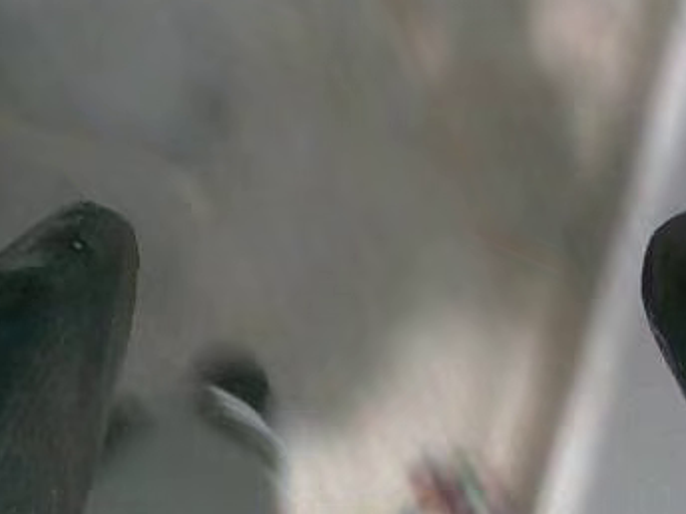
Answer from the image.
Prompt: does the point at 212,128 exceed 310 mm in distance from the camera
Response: Yes.

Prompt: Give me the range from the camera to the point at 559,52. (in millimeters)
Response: It's about 653 mm away.

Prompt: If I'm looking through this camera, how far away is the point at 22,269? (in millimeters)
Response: 78 mm or so.

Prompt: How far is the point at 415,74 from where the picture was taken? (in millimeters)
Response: It's about 645 mm away.

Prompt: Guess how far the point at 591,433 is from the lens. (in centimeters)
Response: Somewhere near 57.4 cm.

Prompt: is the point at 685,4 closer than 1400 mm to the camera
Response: Yes.

